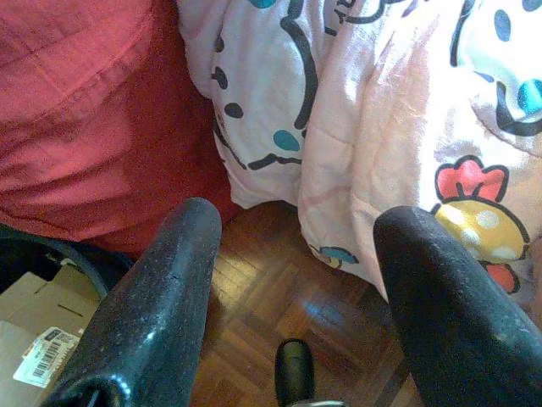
how far the wooden floor seen at column 288, row 297 from the point at column 64, row 344
Answer in cm. Return JSON. -> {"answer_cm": 38.0}
Which object, the wooden floor seen at column 288, row 297 or the point at column 456, row 108, has more distance to the camera? Return JSON. -> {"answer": "wooden floor seen at column 288, row 297"}
Checking: how far is the point at column 328, row 279 from the point at column 80, row 219? Answer in cm. Return JSON. -> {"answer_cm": 45.4}
am i right that the point at column 328, row 279 is further from camera than the point at column 535, row 80
Return JSON. -> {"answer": true}
